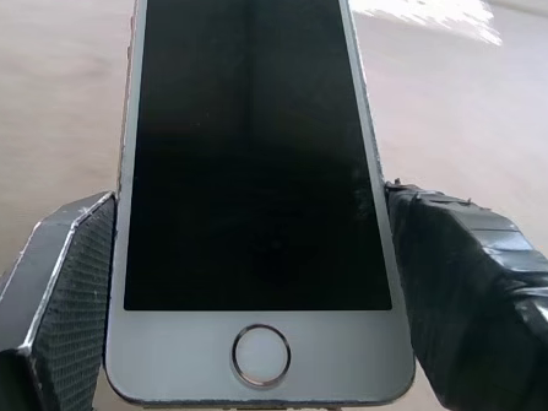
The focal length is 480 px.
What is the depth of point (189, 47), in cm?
11.6
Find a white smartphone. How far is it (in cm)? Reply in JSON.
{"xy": [256, 296], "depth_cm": 8.9}
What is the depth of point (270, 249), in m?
0.093
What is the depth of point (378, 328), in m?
0.085
